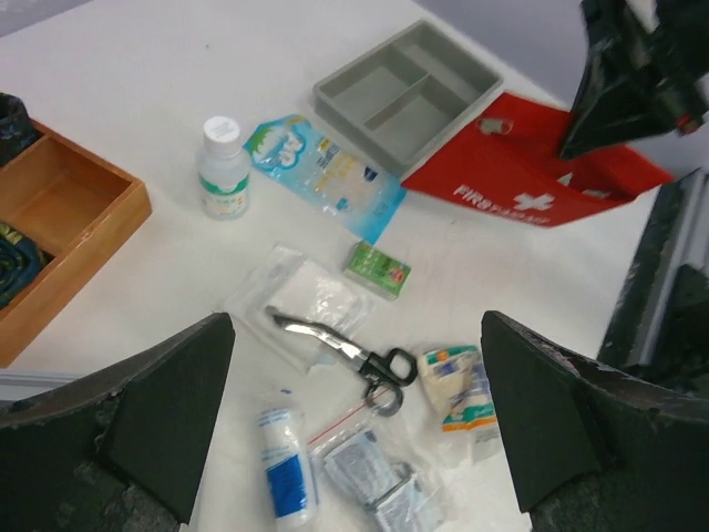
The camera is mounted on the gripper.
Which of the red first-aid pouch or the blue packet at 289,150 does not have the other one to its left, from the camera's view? The blue packet.
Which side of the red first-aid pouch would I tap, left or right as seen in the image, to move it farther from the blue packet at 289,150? Left.
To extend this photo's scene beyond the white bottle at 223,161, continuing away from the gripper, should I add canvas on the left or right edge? Left.
